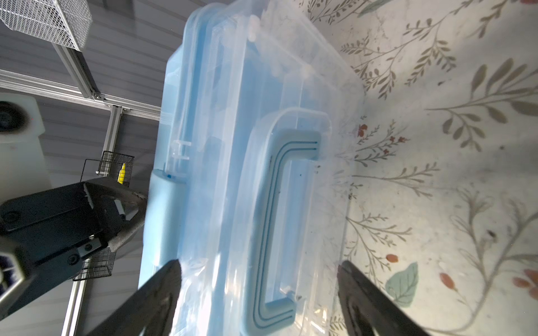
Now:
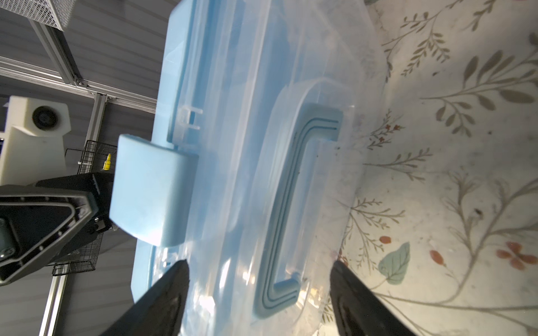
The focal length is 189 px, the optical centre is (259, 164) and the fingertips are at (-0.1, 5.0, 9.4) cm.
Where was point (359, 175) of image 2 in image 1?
[364, 188]
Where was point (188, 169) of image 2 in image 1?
[179, 196]
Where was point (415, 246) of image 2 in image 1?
[424, 267]
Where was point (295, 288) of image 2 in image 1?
[290, 308]
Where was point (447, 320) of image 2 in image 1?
out of view
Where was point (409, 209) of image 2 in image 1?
[416, 227]
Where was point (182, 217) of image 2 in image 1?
[175, 239]
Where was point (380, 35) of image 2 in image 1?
[382, 43]
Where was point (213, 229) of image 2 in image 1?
[202, 248]
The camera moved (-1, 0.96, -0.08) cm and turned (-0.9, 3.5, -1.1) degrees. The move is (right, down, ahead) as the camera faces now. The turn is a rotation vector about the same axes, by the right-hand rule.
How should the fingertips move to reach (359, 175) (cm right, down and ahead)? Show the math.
Same point in image 1: (364, 188)
Lens distortion: small
Without the rotation = (364, 188) rotated by (0.9, -3.5, 1.1) degrees = (349, 186)
Disparity in y = 186 − 175 = 11 px
Pixels from centre = 186 − 164 = 22 px
Depth = (focal length × move down − pixels from centre × move ahead) / disparity = (189 × 0.96 − 22 × (-0.08)) / 11 = (181.44 − (-1.76)) / 11 = 183.2 / 11 = 16.7 cm
Right of the camera = (x − centre x) × depth / focal length = (359 − 259) × 16.7 / 189 = 8.8 cm
Down from the camera = (y − centre y) × depth / focal length = (175 − 164) × 16.7 / 189 = 1.0 cm
From the fingertips = (right, down, depth) − fingertips = (8.8, 1.0, 16.7) − (-0.1, 5.0, 9.4) = (8.9, -4.0, 7.3) cm
Between the fingers? no
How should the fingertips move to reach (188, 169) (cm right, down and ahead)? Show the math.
Same point in image 1: (179, 196)
Lens distortion: small, but non-square pixels can throw off triangulation
Estimated depth ≈ 9.6 cm
Right of the camera = (x − centre x) × depth / focal length = (188 − 259) × 9.6 / 189 = -3.6 cm
Down from the camera = (y − centre y) × depth / focal length = (169 − 164) × 9.6 / 189 = 0.3 cm
From the fingertips = (right, down, depth) − fingertips = (-3.6, 0.3, 9.6) − (-0.1, 5.0, 9.4) = (-3.5, -4.7, 0.2) cm
Between the fingers? no
